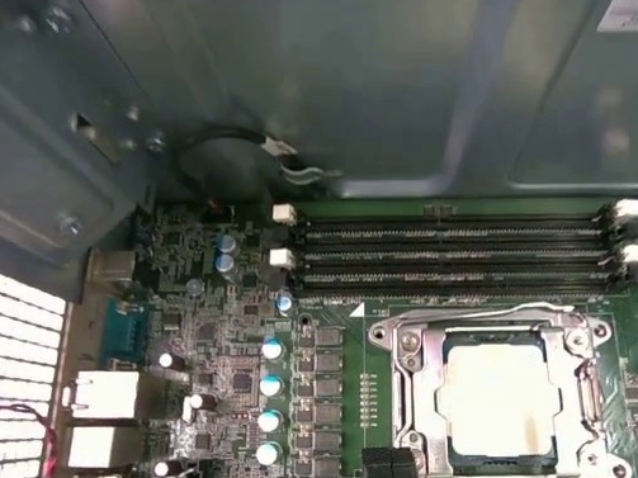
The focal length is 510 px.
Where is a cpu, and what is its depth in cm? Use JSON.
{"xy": [501, 400], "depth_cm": 19.9}
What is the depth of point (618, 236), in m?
0.213
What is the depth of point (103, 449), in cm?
17.9
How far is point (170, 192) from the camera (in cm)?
22.2
